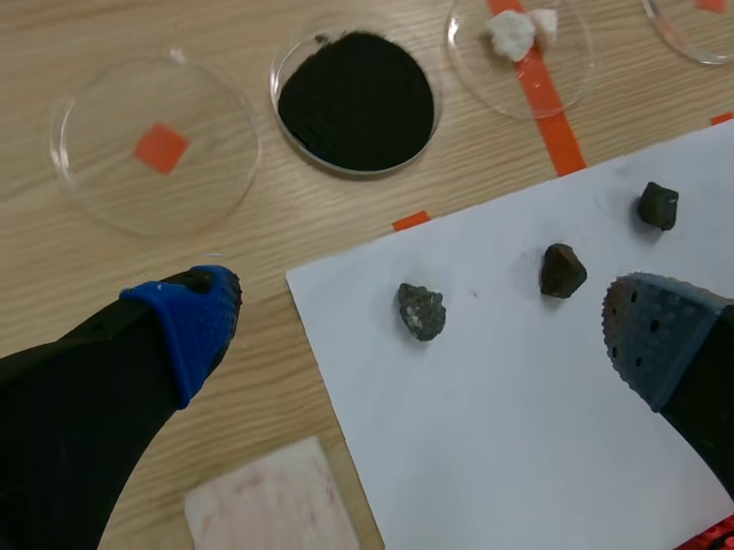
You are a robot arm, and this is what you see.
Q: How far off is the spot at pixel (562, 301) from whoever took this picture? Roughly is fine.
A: roughly 24 centimetres
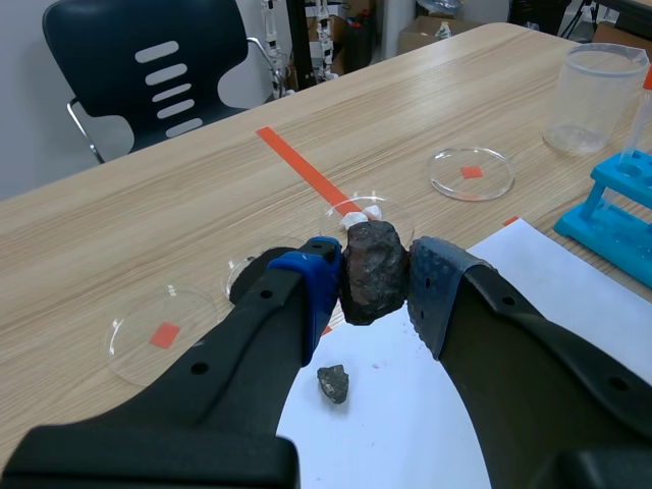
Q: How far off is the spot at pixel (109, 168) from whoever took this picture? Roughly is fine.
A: roughly 50 centimetres
